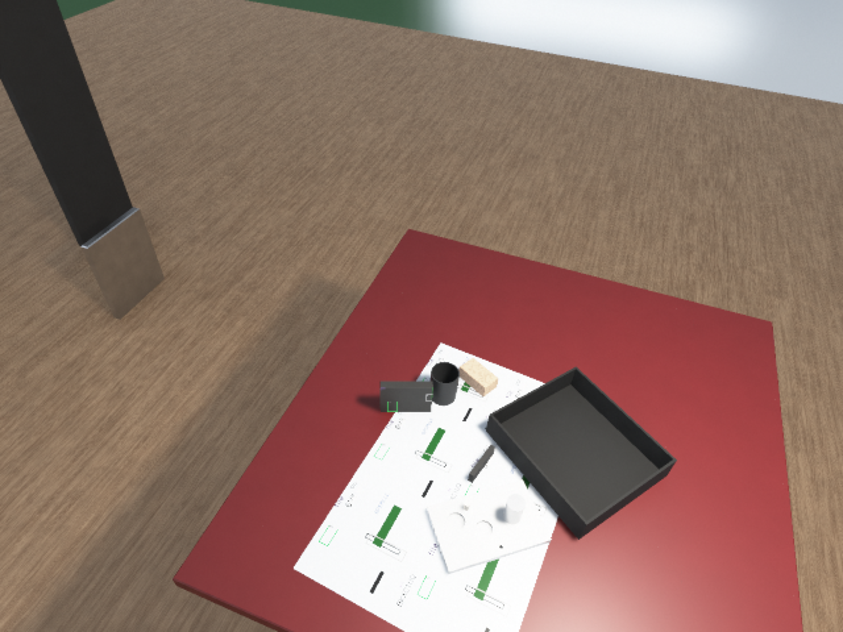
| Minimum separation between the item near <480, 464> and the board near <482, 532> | 22 mm |
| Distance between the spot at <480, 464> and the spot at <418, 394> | 159 mm |
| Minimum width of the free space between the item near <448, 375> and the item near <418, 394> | 8 mm |
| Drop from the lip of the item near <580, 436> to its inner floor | 46 mm |
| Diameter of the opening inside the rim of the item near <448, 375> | 48 mm |
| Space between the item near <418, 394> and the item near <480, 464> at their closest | 126 mm |
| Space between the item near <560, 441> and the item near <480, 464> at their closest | 18 mm |
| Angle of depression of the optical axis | 44 degrees |
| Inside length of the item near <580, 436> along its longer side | 224 mm |
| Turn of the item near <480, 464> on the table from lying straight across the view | 54 degrees |
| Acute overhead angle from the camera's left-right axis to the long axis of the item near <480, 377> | 48 degrees |
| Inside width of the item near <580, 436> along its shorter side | 197 mm |
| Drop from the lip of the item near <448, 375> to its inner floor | 61 mm |
